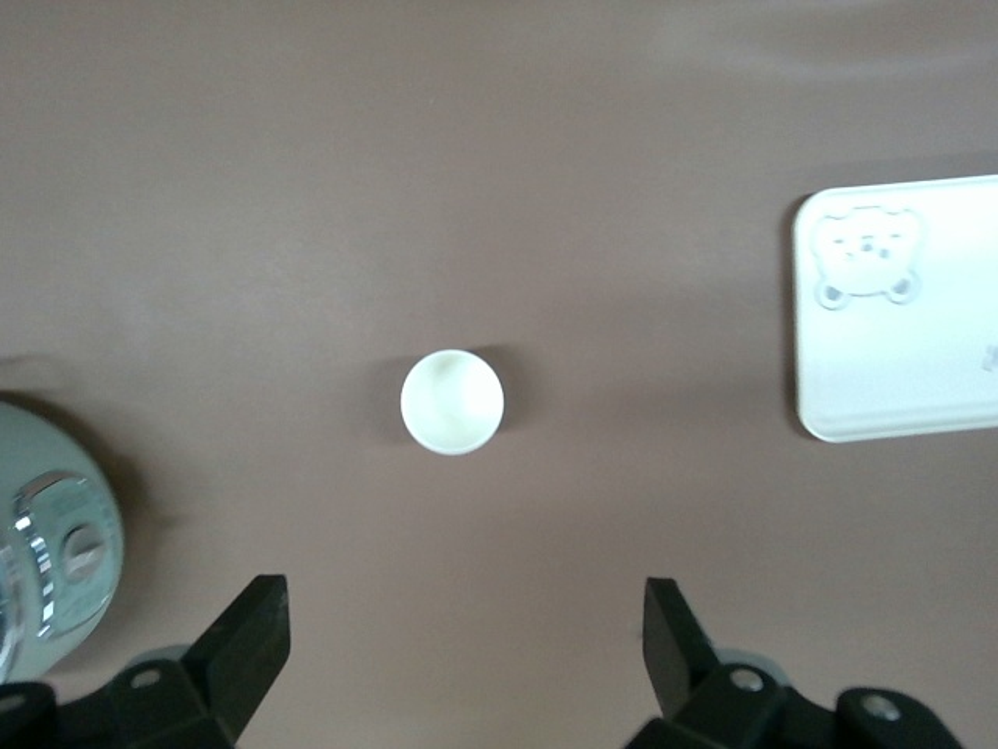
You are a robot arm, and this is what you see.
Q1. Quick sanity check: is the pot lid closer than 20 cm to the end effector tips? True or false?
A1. false

